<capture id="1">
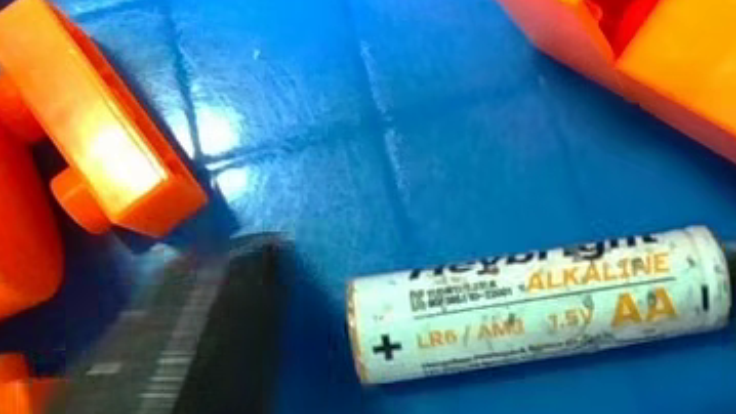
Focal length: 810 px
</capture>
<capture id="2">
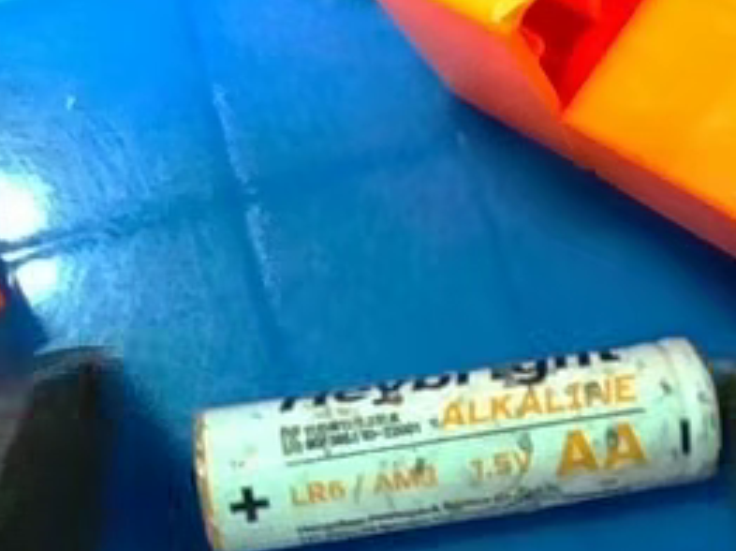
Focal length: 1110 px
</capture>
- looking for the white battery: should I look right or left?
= right
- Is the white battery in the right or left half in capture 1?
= right
